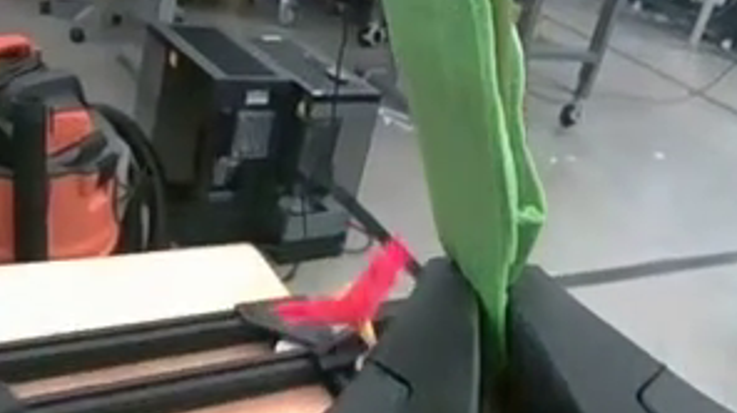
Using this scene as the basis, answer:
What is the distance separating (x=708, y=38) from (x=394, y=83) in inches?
126.58

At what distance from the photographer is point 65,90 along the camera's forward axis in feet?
5.38

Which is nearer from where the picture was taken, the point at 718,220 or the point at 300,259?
the point at 300,259

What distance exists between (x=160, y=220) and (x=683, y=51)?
4.82 m

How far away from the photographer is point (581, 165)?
11.621ft

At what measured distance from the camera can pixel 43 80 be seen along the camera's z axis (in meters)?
1.59

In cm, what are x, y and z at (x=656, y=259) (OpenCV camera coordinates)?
(104.0, 19.2, 286.9)

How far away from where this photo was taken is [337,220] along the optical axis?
238.5 cm

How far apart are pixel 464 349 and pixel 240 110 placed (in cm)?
202.4

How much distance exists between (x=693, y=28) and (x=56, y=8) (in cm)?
440.6

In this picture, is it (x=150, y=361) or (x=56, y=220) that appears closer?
(x=150, y=361)

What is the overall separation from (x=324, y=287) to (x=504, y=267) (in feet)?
7.14

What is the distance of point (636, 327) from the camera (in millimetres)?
2448

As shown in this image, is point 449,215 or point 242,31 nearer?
point 449,215

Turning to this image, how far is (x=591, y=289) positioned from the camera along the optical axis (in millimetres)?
2583

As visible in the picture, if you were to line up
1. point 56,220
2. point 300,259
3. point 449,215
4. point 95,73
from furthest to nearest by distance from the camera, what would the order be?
point 95,73, point 300,259, point 56,220, point 449,215

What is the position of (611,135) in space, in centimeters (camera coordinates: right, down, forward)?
(124.3, -36.4, 403.9)

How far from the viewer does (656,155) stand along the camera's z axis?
3925 millimetres

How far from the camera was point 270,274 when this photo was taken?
2.219ft

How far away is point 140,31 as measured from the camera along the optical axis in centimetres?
364.2

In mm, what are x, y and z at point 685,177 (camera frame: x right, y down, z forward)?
(1502, -136, 3723)

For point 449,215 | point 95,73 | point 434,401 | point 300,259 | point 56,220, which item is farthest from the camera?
point 95,73

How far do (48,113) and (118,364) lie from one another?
1.14 metres
